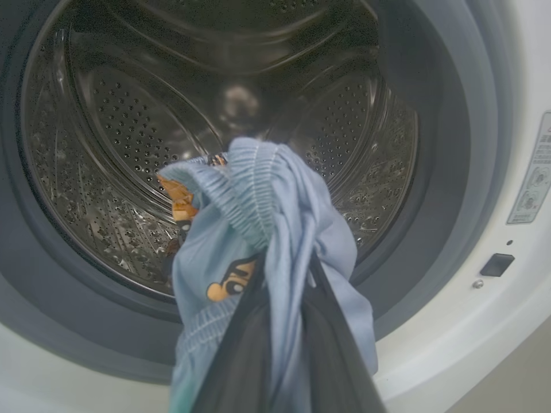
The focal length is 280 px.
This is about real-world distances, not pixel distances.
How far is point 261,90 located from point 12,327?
0.41 m

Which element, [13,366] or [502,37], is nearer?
[502,37]

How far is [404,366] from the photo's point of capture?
0.880ft

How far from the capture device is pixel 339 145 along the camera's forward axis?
0.54m

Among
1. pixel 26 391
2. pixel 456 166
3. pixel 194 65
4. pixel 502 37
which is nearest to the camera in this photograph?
pixel 502 37

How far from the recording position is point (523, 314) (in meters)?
0.23

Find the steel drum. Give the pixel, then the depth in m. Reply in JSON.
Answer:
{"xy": [119, 114], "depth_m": 0.473}

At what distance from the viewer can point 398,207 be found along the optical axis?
0.27 meters

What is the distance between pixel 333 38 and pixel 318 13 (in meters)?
0.04

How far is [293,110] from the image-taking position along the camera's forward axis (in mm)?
482

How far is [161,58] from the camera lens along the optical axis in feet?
1.38

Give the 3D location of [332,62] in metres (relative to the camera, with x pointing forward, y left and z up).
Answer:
(0.442, -0.089, 0.225)

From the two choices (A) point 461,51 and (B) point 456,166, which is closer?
(A) point 461,51

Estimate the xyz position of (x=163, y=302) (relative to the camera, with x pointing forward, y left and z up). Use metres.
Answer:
(0.274, 0.108, -0.093)

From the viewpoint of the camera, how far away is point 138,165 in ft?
1.69

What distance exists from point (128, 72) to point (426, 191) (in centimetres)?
44.7

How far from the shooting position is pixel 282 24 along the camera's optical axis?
0.40 m

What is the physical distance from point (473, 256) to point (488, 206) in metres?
0.05
